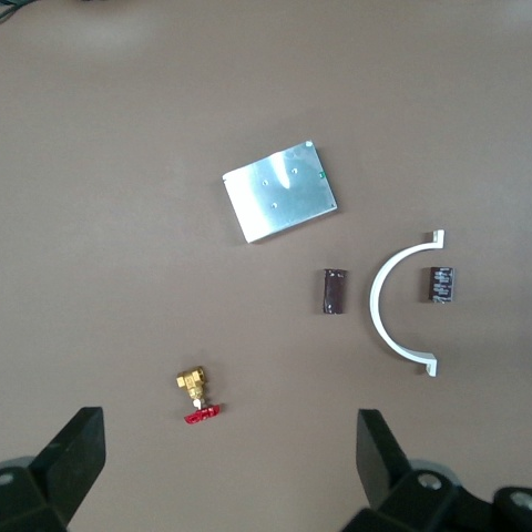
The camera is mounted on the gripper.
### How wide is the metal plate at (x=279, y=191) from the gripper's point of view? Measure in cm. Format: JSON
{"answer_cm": 13}

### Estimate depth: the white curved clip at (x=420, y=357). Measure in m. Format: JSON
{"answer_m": 0.59}

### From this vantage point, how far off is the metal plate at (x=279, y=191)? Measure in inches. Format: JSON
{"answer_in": 23}

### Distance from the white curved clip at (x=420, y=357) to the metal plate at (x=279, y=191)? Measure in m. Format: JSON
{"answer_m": 0.30}

